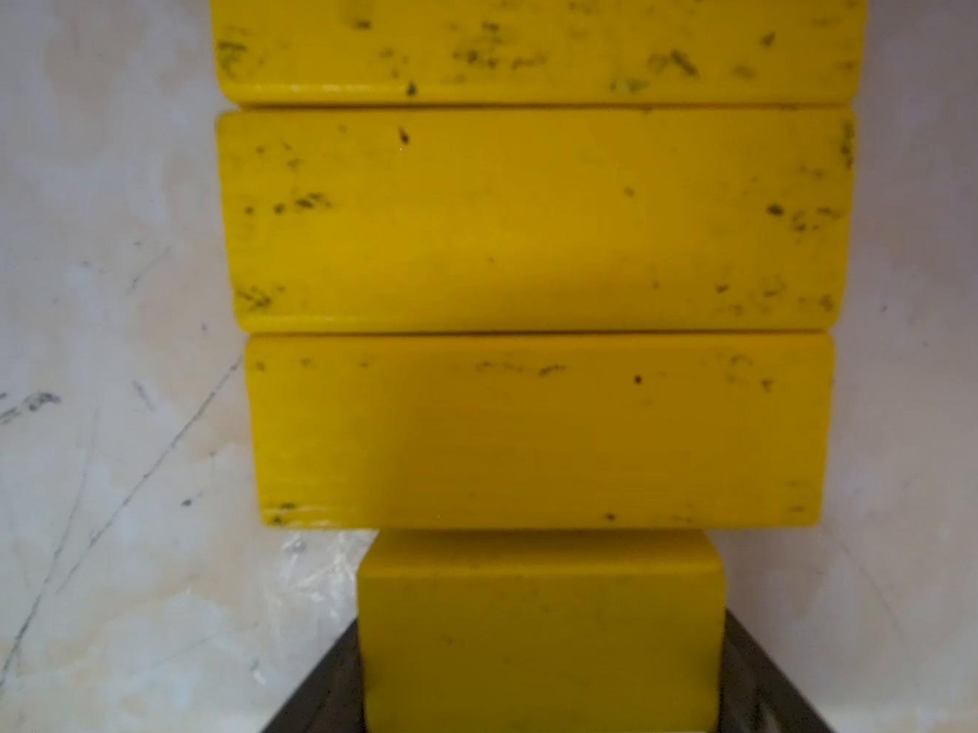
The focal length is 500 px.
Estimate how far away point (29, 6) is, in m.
0.084
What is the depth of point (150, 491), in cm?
9.6
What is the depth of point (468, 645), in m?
0.083
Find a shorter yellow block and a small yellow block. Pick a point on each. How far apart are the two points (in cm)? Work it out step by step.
Shorter yellow block: pixel (518, 632), depth ≈ 8.3 cm
Small yellow block: pixel (351, 15), depth ≈ 6.8 cm
Offset in the image plane ≈ 8.9 cm
Depth offset = 8.3 - 6.8 = 1.5 cm
Total distance = √(offset in the image plane² + depth offset²) = √(8.9² + 1.5²) = 9.0 cm
